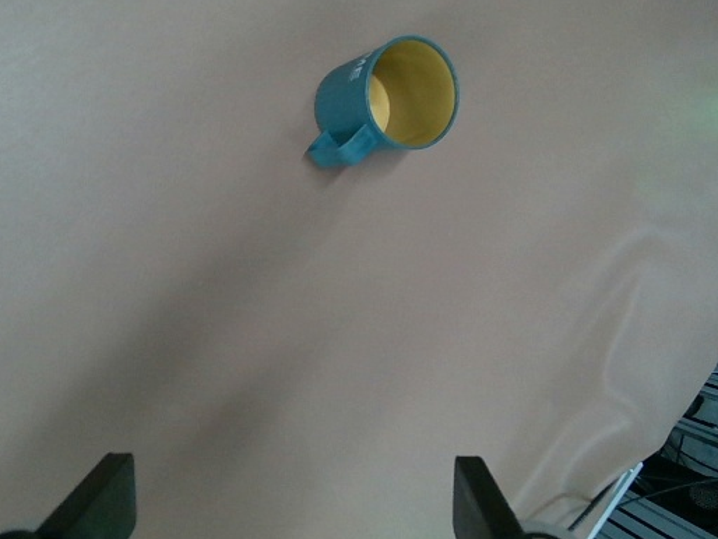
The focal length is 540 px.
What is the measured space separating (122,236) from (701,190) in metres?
0.723

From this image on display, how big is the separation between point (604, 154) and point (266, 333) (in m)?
0.443

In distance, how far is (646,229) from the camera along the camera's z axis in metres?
0.694

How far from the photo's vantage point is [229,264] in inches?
17.38

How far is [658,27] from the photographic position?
65.1 cm

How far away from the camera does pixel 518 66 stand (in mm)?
558

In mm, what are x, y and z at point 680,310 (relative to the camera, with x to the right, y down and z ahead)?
(435, 56, 753)

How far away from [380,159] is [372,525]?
0.365 metres

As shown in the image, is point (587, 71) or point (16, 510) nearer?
point (16, 510)

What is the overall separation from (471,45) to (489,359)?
32.4 cm

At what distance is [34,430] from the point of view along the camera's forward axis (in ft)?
1.272

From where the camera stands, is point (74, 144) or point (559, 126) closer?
point (74, 144)

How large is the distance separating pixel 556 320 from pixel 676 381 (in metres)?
0.269

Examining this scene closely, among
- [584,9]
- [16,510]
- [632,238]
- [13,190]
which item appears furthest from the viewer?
[632,238]

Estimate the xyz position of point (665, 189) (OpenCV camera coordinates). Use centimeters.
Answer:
(38.7, -10.2, 70.0)

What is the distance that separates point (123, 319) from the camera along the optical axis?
40.7cm

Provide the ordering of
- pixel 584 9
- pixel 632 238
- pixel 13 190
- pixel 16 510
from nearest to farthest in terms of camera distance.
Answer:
pixel 13 190, pixel 16 510, pixel 584 9, pixel 632 238

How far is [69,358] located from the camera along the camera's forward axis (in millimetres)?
392

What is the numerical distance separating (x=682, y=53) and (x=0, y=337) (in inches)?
30.95

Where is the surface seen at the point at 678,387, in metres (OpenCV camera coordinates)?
(0.444, 0.164, 0.776)

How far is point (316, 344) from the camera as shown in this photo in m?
0.491

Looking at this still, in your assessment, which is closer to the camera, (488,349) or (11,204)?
(11,204)

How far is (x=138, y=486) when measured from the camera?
43.1 centimetres
